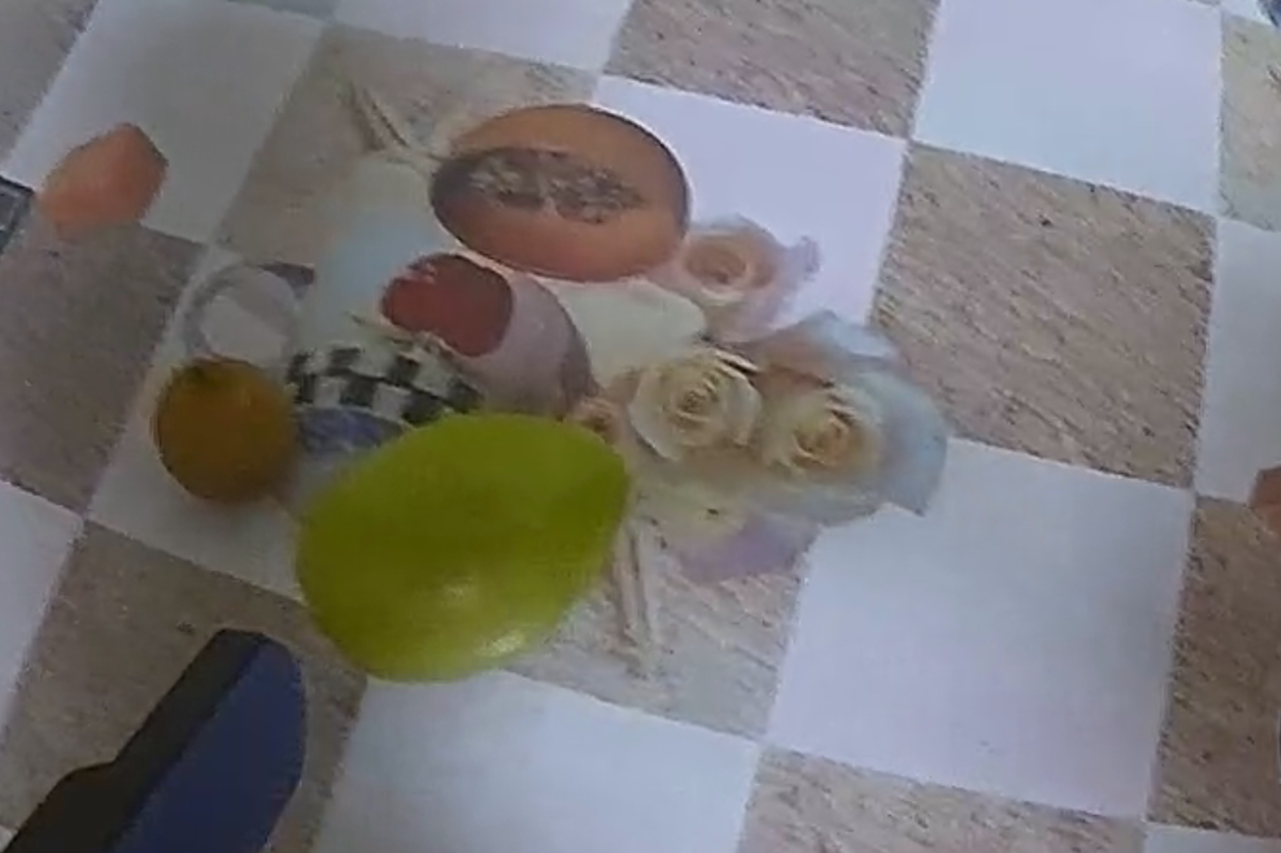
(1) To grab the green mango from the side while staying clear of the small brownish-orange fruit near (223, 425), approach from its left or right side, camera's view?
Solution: right
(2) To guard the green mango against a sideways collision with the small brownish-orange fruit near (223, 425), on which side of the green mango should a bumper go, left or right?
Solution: left
